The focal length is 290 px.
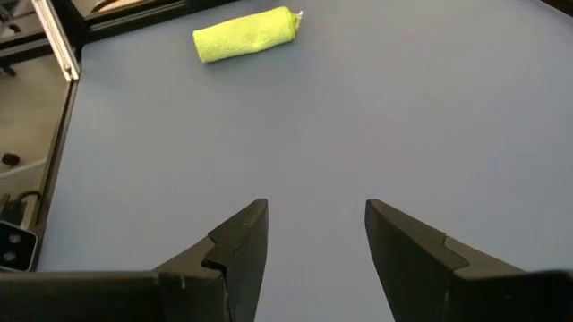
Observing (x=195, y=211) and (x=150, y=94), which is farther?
(x=150, y=94)

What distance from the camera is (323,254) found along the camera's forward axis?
0.892ft

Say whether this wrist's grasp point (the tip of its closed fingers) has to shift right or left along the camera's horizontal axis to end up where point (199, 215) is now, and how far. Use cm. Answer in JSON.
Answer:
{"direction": "left", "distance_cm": 10.2}

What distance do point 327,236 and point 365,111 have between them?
165 millimetres

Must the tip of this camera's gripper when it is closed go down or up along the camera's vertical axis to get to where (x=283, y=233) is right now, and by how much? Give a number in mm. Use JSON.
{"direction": "down", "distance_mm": 53}

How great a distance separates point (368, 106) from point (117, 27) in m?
0.46

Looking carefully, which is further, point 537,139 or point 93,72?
point 93,72

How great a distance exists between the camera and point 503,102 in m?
0.34

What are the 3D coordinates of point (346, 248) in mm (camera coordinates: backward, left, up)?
(-273, -56, -81)

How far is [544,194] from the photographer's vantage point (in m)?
0.28

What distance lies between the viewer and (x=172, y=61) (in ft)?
1.53

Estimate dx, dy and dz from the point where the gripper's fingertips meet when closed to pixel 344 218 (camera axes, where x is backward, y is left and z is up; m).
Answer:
(-0.181, -0.047, -0.038)

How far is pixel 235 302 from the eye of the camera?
6.5cm

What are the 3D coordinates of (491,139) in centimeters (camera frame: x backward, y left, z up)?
(-31.5, -22.4, 2.6)

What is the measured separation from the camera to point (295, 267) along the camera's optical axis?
10.50 inches

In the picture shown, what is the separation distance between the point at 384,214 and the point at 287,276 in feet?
0.64

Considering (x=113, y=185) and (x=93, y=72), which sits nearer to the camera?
(x=113, y=185)

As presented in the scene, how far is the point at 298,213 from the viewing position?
0.30 m

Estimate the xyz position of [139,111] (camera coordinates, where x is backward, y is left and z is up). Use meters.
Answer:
(-0.407, 0.209, 0.072)

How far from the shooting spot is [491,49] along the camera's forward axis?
386 millimetres

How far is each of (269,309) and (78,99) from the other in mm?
425

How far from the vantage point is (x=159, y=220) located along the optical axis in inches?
11.99

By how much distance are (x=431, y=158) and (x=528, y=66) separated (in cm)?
19.3

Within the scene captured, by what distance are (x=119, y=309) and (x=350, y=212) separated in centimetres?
27.3

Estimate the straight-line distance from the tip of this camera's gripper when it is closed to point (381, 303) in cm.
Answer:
17.5
